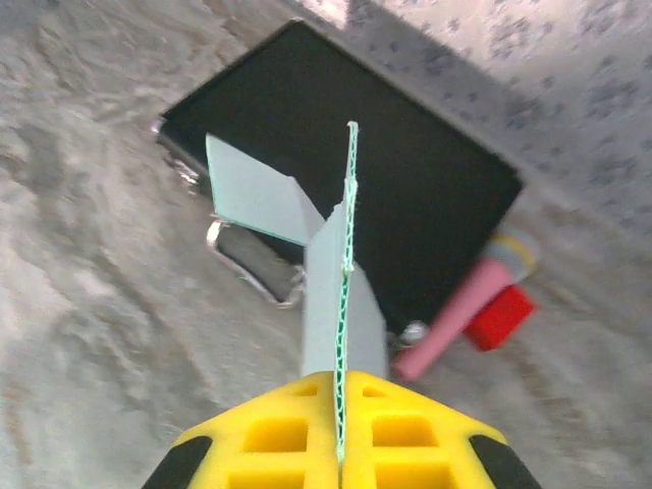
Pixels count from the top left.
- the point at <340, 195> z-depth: 34.1 centimetres.
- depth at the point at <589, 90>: 39.3 centimetres.
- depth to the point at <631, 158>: 41.5 centimetres.
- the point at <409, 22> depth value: 45.8 centimetres.
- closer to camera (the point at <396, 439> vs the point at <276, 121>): The point at <396, 439>.
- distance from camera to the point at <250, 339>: 35.0 centimetres.
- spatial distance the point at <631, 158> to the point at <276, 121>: 36.9 centimetres.
